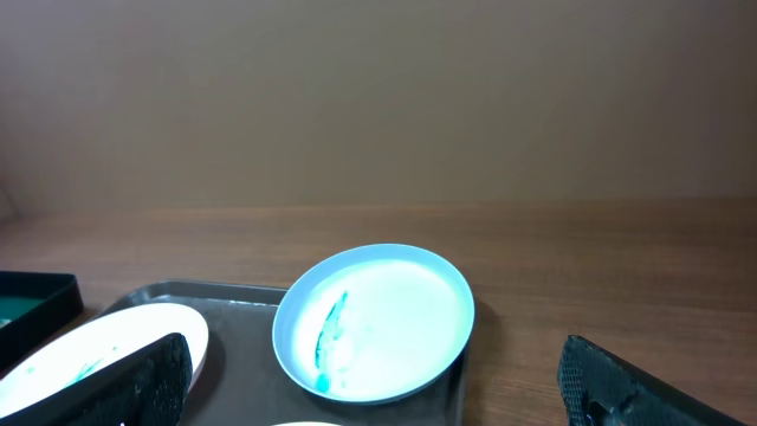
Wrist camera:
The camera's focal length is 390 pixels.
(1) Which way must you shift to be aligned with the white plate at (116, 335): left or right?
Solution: left
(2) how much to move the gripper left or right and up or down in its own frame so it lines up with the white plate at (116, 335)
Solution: left: 27.1 cm; down: 21.0 cm
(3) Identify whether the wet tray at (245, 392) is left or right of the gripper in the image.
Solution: left
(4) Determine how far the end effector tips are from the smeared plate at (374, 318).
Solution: 27.7 cm
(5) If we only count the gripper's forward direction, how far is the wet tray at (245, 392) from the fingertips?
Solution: 15.6 cm
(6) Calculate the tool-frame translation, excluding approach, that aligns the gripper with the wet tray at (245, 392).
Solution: left: 11.0 cm; down: 20.0 cm
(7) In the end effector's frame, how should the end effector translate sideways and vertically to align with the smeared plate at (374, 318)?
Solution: left: 0.2 cm; down: 17.3 cm
